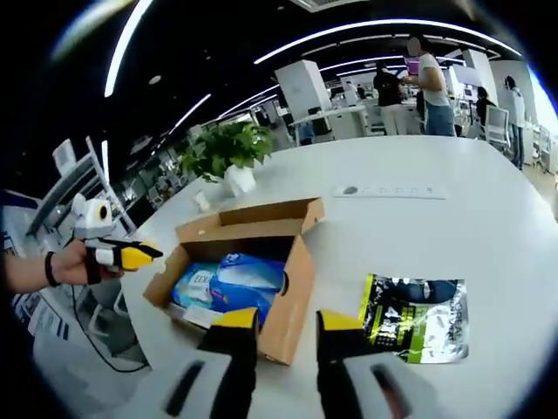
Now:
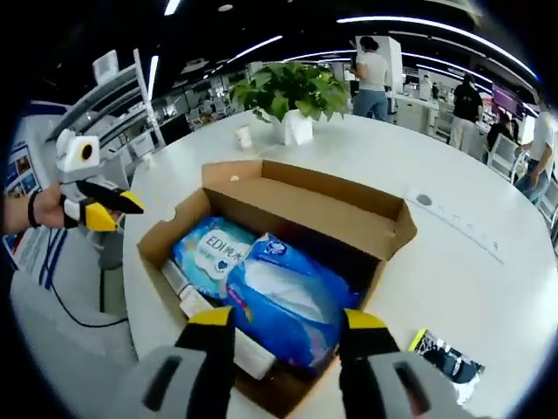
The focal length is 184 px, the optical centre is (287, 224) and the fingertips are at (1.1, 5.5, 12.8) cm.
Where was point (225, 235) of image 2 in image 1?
[205, 271]
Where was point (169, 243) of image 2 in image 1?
[167, 290]
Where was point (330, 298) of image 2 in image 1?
[272, 272]
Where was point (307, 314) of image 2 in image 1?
[262, 286]
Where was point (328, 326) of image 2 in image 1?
[276, 289]
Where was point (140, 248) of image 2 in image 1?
[147, 295]
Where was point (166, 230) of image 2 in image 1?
[163, 280]
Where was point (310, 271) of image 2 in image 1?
[257, 261]
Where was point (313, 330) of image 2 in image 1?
[269, 295]
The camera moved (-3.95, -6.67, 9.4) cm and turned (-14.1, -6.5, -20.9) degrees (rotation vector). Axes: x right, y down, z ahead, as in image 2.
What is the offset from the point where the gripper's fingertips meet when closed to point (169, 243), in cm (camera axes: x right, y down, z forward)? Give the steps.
In image 1: (167, 290)
Lens distortion: large, but it mostly cancels out here
Corrected for the turn = (167, 290) rotated by (14.1, 6.5, 20.9) degrees = (191, 202)
Parallax in y = 202 - 243 = -41 px
Pixels from centre = 202 - 224 = -22 px
Depth = (focal length · move down - pixels from centre · move ahead) / parallax = (184 · (-6.67) - (-22) · 9.4) / (-41) = (-1227.28 - (-206.8)) / (-41) = -1020.48 / (-41) = 24.9 cm
Right of the camera ≈ -18.7 cm
Down from the camera ≈ 3.1 cm
From the fingertips = (right, down, depth) - fingertips = (-18.7, 3.1, 24.9) - (1.1, 5.5, 12.8) = (-19.8, -2.4, 12.1) cm
Between the fingers? no
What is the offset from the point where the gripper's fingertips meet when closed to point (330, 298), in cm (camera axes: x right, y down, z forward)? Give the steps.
In image 1: (272, 272)
Lens distortion: small
Corrected for the turn = (272, 272) rotated by (14.1, 6.5, 20.9) degrees = (285, 222)
Parallax in y = 222 - 298 = -76 px
Pixels from centre = 222 - 224 = -2 px
Depth = (focal length · move down - pixels from centre · move ahead) / parallax = (184 · (-6.67) - (-2) · 9.4) / (-76) = (-1227.28 - (-18.8)) / (-76) = -1208.48 / (-76) = 15.9 cm
Right of the camera ≈ 4.0 cm
Down from the camera ≈ 6.9 cm
From the fingertips = (right, down, depth) - fingertips = (4.0, 6.9, 15.9) - (1.1, 5.5, 12.8) = (2.9, 1.4, 3.1) cm
Between the fingers? no
